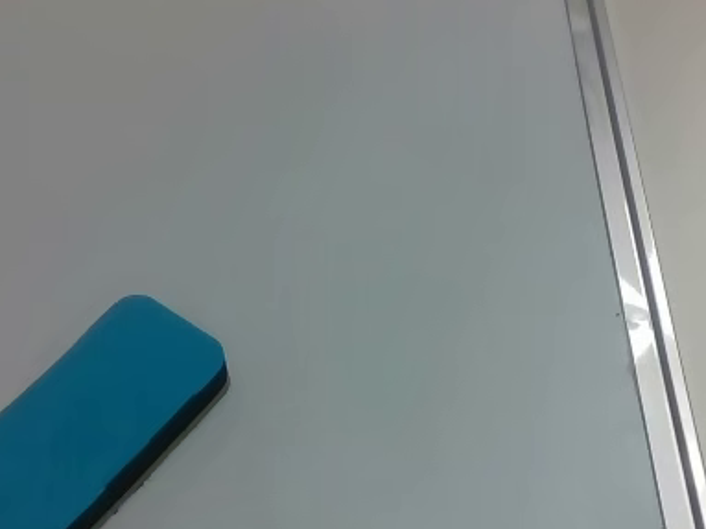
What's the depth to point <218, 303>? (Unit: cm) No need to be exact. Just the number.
44
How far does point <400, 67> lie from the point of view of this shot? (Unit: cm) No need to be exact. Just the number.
52
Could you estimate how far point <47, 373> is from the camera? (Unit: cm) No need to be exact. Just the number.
39
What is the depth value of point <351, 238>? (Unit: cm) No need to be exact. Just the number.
46
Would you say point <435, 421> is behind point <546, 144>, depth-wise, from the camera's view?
no
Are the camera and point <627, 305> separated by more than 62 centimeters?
no
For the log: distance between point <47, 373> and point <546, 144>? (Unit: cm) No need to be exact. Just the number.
23
